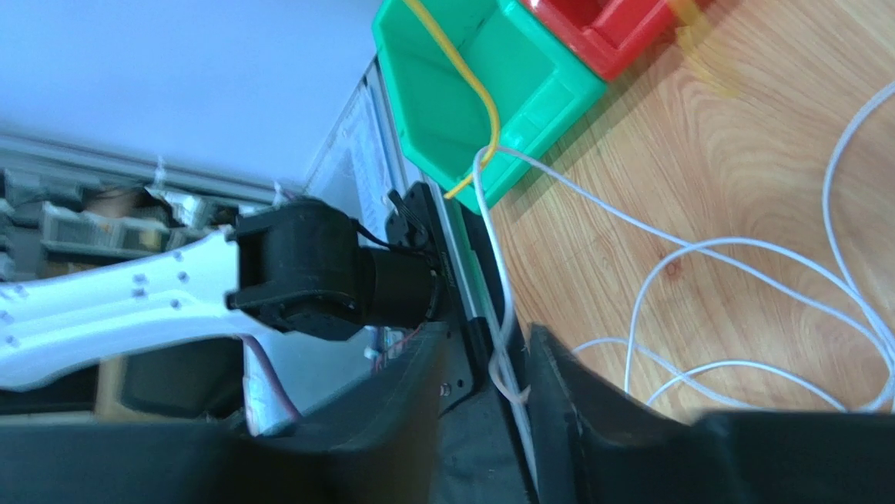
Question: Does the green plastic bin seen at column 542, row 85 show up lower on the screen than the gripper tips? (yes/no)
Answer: No.

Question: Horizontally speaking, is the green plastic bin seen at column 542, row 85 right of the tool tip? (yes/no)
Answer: yes

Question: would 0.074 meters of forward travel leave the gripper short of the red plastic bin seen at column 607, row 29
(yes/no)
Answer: yes

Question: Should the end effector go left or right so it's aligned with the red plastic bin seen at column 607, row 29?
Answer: I'm going with right.

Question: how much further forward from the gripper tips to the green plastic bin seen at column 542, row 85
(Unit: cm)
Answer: 18.1 centimeters from the fingertips.

